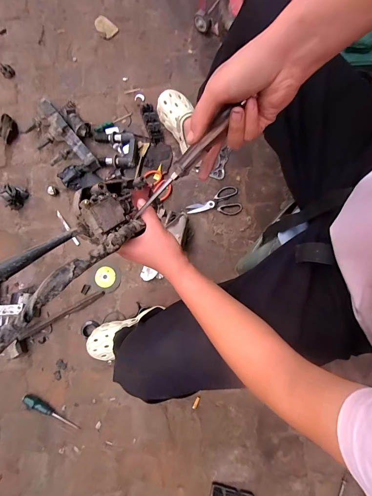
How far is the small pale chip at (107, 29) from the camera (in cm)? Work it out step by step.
Edges: (95, 19), (114, 36)
Actual size parallel to the image plane: about 9.2 cm
Size in pixels = sqrt((114 - 95)^2 + (36 - 19)^2) = 25 px
Focal length: about 280 px
Distance from the camera = focal length * actual size / size in pixels = 280 * 9.2 / 25 = 103.0 cm
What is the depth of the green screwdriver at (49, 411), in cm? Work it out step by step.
Edges: (22, 397), (79, 427)
Actual size parallel to the image plane: about 19.6 cm
Size in pixels = sqrt((79 - 22)^2 + (427 - 397)^2) = 64 px
Distance from the camera = focal length * actual size / size in pixels = 280 * 19.6 / 64 = 85.8 cm
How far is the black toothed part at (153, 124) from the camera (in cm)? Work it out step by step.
Edges: (144, 103), (159, 143)
Actual size parallel to the image plane: about 14.5 cm
Size in pixels = sqrt((159 - 144)^2 + (143 - 103)^2) = 43 px
Distance from the camera = focal length * actual size / size in pixels = 280 * 14.5 / 43 = 94.4 cm
